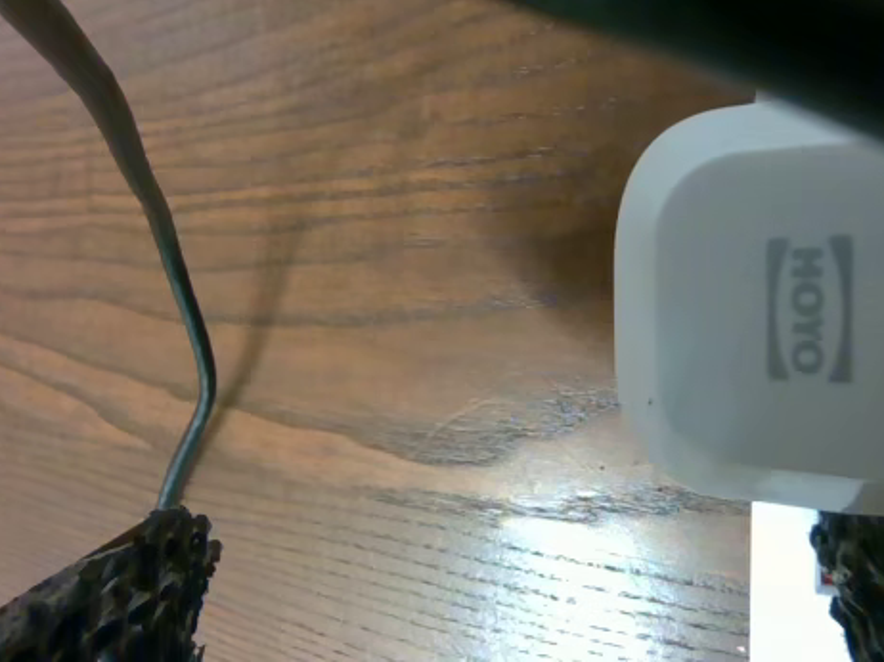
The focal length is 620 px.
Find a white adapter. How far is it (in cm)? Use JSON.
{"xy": [833, 391], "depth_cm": 6.8}
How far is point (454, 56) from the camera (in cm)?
15.2
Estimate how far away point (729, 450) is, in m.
0.075
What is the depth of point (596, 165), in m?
0.139
